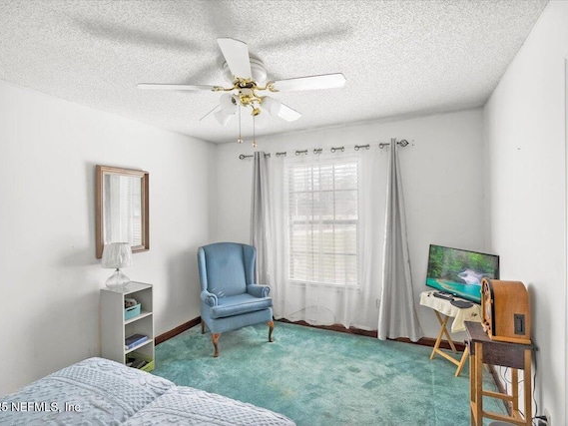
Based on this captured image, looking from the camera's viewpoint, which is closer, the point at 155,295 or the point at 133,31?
the point at 133,31

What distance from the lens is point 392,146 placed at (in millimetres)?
3165

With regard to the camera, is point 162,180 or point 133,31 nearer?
point 133,31

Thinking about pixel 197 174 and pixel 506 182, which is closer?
pixel 506 182

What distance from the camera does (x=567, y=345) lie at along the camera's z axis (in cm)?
126

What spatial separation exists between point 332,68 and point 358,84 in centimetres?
39

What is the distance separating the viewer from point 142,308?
2941mm

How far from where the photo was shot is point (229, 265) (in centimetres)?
359

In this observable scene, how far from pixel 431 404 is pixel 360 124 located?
278 centimetres

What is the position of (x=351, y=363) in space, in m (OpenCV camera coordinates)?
(0.65, 1.44, 2.74)

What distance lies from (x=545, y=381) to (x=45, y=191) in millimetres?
3632

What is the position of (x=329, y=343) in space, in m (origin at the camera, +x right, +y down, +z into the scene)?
(0.51, 1.44, 3.18)

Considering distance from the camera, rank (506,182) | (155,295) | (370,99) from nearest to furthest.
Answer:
1. (506,182)
2. (370,99)
3. (155,295)

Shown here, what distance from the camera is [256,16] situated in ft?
4.82

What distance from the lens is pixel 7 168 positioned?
86.3 inches

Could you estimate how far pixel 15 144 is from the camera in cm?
224

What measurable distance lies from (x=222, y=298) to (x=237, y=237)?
1.00 m

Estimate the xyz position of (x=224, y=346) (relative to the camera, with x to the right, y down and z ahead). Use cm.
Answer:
(-65, 145, 315)

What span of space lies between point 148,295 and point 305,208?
2.01m

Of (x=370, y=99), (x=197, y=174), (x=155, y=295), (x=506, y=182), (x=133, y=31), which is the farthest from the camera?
(x=197, y=174)

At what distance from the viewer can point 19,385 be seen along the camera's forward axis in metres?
2.22

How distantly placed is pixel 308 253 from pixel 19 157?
2902 mm

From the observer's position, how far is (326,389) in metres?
2.36
